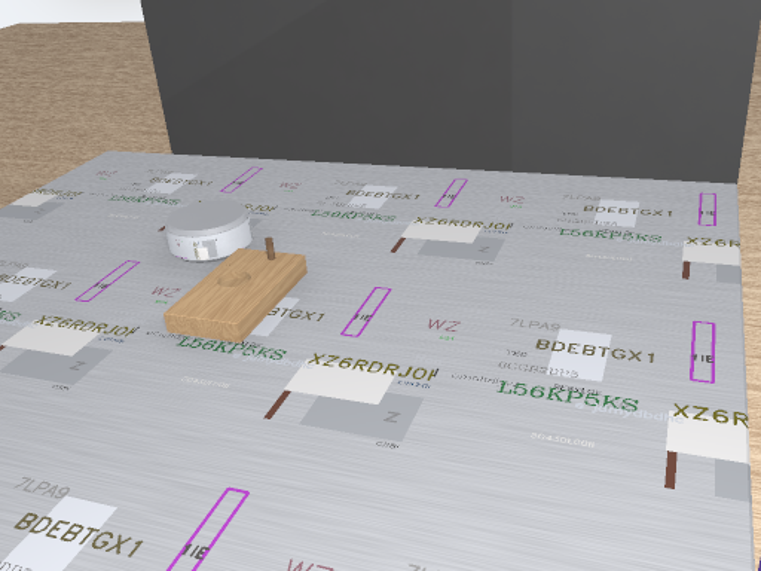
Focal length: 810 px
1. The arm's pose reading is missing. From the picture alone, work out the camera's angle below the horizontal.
28 deg.
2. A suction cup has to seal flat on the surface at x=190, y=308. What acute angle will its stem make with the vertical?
1 deg.
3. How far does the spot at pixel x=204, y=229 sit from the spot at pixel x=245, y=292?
12 cm.
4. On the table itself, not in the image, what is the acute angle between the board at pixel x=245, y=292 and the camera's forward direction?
23 deg.
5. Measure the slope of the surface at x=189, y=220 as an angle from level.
0 deg.
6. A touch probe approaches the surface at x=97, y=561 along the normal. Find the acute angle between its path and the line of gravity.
0 deg.
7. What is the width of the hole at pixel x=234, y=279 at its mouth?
3 cm.
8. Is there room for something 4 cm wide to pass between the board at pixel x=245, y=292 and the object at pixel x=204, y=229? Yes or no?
No.
